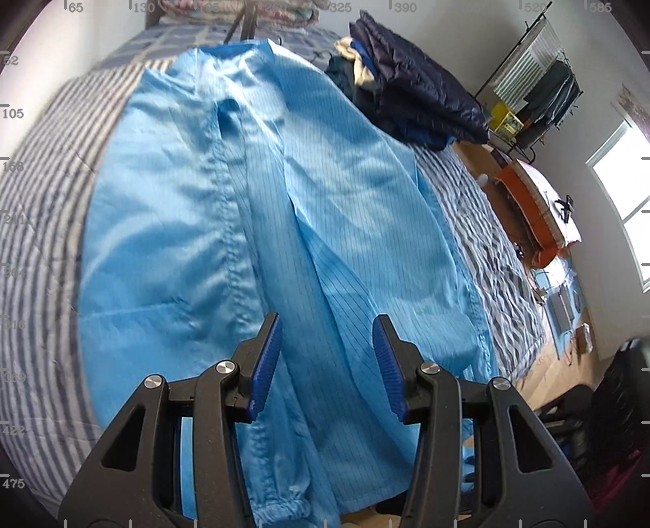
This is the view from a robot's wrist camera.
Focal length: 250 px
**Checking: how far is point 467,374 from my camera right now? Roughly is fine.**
approximately 0.23 m

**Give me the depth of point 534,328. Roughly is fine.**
approximately 0.35 m

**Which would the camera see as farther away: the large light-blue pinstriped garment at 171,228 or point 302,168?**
point 302,168

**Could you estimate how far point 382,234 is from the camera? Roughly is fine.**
approximately 0.28 m

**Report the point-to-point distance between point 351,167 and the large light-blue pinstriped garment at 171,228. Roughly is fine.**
approximately 0.24 m

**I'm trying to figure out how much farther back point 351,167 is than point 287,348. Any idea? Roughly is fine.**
approximately 0.14 m

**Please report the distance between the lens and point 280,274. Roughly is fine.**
approximately 0.20 m

